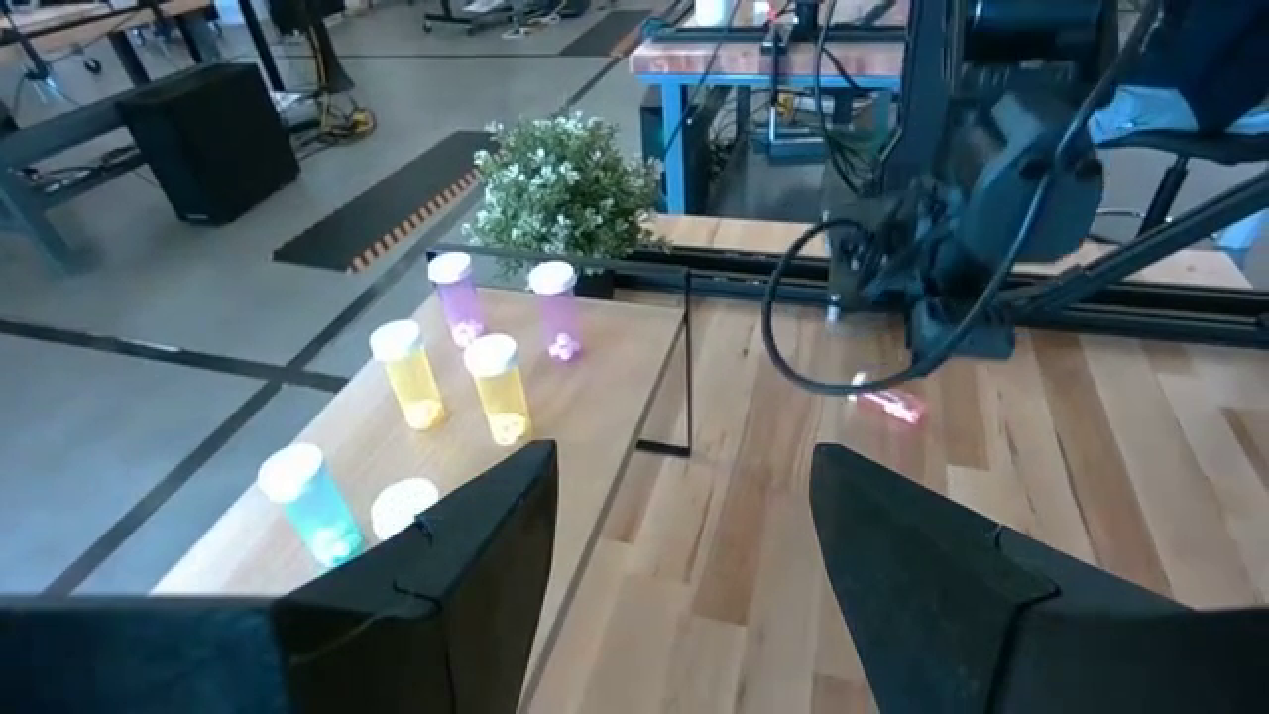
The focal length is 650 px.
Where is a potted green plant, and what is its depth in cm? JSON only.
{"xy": [570, 195], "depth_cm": 56.8}
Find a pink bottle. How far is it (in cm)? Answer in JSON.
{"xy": [552, 278], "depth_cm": 38.0}
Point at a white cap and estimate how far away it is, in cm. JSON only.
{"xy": [490, 354], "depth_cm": 32.5}
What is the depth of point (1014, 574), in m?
0.064
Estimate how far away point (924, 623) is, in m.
0.073
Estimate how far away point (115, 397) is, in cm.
197.5
